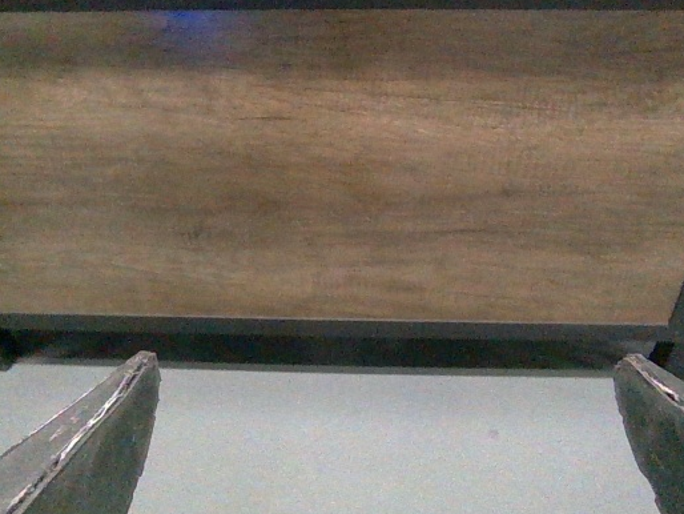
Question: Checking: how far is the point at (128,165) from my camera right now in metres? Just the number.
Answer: 0.628

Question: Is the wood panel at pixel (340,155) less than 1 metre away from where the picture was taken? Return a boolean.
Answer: true

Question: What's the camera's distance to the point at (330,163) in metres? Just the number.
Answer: 0.619

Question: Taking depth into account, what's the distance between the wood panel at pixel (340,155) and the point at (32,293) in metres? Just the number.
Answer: 0.483

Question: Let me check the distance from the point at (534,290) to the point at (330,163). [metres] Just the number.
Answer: 0.325

